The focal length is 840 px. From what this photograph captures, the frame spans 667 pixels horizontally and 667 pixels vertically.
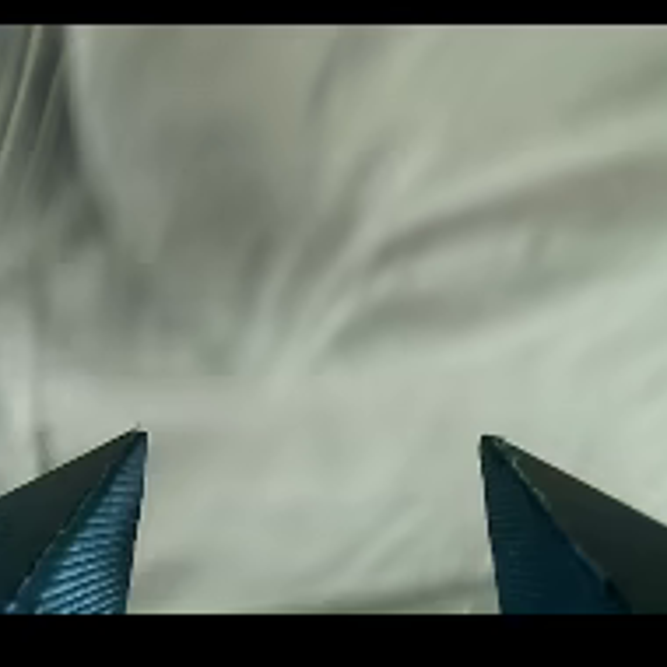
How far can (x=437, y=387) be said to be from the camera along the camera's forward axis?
25.7 centimetres

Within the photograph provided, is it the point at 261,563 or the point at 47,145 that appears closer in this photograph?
the point at 47,145

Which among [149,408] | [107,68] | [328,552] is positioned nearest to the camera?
[107,68]

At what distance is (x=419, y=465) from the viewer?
0.933ft

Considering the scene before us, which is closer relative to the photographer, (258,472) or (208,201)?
(208,201)

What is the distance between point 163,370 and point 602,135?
12.2cm

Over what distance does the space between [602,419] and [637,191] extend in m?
0.11

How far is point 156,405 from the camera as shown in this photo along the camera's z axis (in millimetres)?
222

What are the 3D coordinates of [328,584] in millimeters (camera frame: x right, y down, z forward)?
(-2, 97, 324)

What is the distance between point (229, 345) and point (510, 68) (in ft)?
0.31

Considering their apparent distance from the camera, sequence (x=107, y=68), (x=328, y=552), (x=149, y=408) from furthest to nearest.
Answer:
(x=328, y=552), (x=149, y=408), (x=107, y=68)

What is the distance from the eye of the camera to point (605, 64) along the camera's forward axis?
186 millimetres

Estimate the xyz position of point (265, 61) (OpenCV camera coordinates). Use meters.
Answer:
(-0.013, -0.052, 0.162)

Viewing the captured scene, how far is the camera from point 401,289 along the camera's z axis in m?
0.22

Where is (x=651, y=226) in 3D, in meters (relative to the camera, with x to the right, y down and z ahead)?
(0.088, -0.030, 0.234)

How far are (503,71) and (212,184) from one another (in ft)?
0.22

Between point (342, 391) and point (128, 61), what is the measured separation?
0.383 feet

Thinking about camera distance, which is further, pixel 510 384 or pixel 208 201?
pixel 510 384

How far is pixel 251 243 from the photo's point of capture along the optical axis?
192 mm

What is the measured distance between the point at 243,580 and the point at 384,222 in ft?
0.52

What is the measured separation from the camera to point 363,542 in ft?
1.02

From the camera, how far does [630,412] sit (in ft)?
1.01

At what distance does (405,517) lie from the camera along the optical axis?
0.31 meters
